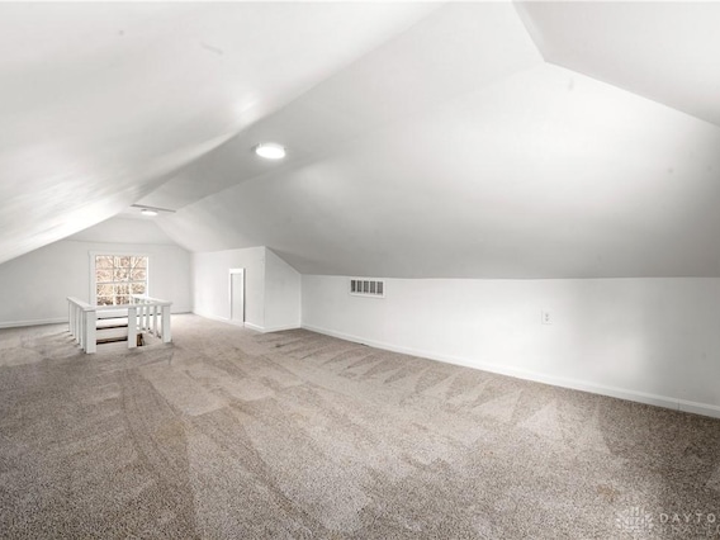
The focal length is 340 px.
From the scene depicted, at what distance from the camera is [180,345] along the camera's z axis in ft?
17.3

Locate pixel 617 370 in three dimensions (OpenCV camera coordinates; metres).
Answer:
(2.43, 0.95, 3.32)

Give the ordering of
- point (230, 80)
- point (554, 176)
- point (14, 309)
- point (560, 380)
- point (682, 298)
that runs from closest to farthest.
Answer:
point (230, 80)
point (554, 176)
point (682, 298)
point (560, 380)
point (14, 309)

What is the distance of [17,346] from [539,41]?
7.29 m

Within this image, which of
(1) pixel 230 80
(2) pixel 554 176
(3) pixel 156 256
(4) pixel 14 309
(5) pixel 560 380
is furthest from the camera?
(3) pixel 156 256

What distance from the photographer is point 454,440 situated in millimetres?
2484

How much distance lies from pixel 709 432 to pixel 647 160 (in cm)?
212

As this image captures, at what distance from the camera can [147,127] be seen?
138cm

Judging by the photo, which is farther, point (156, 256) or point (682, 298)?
point (156, 256)

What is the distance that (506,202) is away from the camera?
9.36ft

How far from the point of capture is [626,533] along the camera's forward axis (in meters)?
1.66

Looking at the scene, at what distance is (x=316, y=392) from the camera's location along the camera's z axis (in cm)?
337

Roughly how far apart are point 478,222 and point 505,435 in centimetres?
180

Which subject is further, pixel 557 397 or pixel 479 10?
pixel 557 397

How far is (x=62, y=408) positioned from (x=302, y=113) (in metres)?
3.16

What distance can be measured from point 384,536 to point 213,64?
2002 mm

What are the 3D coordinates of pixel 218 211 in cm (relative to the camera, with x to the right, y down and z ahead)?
(-224, -93, 538)

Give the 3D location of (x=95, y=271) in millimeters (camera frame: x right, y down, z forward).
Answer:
(-6075, 44, 7740)

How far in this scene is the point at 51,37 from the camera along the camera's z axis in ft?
1.87

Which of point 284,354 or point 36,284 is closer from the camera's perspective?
point 284,354

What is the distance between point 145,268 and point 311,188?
22.4 feet

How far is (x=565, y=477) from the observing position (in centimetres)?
207

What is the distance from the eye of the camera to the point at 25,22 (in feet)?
1.64
